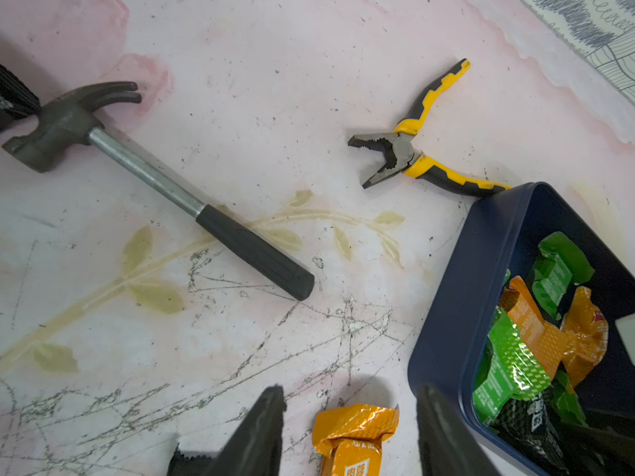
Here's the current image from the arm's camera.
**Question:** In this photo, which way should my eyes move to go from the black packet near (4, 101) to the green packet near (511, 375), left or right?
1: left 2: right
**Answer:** 2

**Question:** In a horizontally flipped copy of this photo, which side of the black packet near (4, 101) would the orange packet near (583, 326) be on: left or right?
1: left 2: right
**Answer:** 1

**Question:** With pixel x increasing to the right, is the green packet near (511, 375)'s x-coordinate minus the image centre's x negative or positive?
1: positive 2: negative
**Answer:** 1

